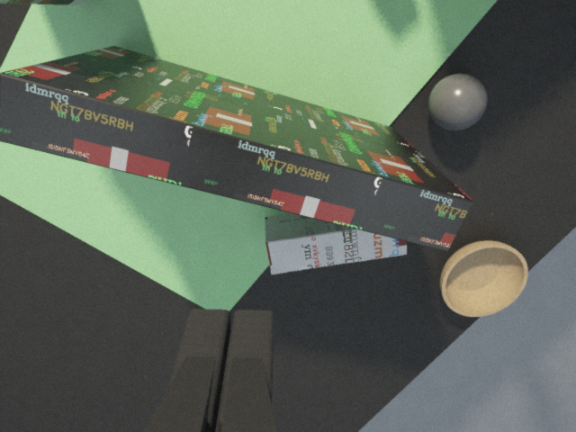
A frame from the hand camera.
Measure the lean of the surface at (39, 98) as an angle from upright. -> about 90 degrees
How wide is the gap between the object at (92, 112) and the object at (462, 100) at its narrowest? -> about 3 cm
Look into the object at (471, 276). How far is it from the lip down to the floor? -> about 2 cm
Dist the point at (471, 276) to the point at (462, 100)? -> about 19 cm
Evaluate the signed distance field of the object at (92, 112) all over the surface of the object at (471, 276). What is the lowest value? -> about 12 cm
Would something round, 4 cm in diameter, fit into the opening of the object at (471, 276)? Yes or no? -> yes
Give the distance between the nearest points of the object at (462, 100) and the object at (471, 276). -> about 11 cm
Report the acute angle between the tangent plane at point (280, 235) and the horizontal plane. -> about 89 degrees
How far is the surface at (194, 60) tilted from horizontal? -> about 0 degrees
